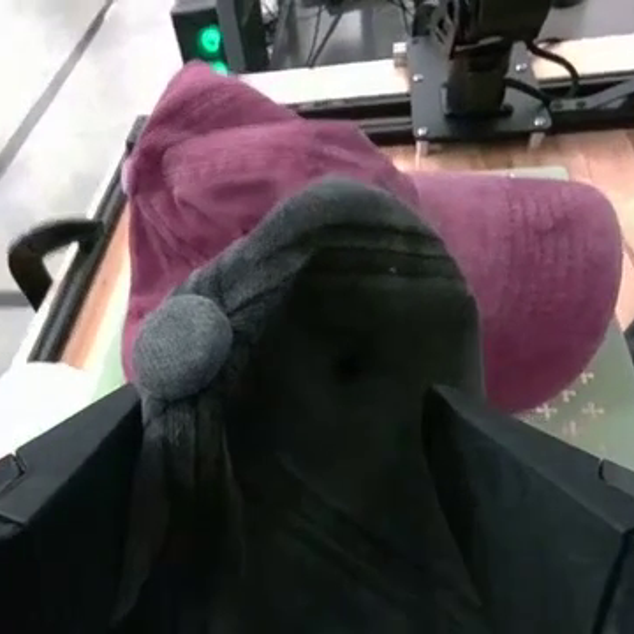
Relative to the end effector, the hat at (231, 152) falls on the left.
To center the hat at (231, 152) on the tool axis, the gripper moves 1.5 centimeters to the left and 4.1 centimeters up.
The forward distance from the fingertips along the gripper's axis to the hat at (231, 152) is 15.6 centimeters.
